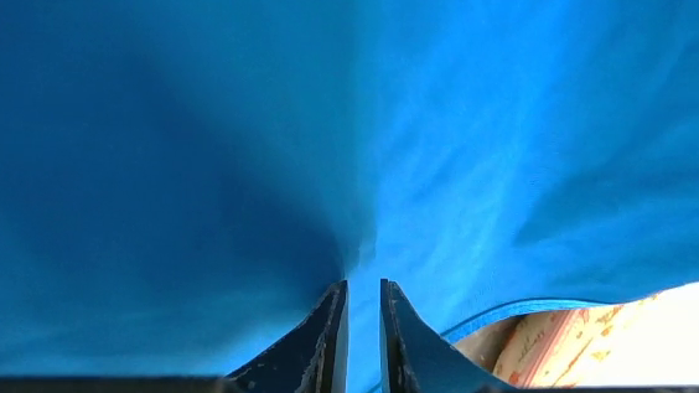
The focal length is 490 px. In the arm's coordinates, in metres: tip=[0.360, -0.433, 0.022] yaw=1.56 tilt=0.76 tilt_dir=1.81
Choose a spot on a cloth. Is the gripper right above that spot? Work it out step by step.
Cloth: at (218, 125)
Where the gripper would land: (345, 279)
Offset right in the image ≈ -0.030 m
Offset up in the image ≈ 0.065 m
Image right, in the arm's axes = (cos(yaw), sin(yaw)) = (cos(1.56), sin(1.56)) = (0.011, 1.000)
Image up, in the arm's axes = (-sin(yaw), cos(yaw)) = (-1.000, 0.011)
Move = offset right · image right + offset up · image up = -0.030 · (0.011, 1.000) + 0.065 · (-1.000, 0.011) = (-0.065, -0.029) m
Target = tip + move = (0.360, -0.433) + (-0.065, -0.029) = (0.295, -0.462) m
Distance to move = √((-0.065)² + (-0.029)²) = 0.071 m
Lined up (within 0.02 m)? 0.071 ≥ 0.02, so no
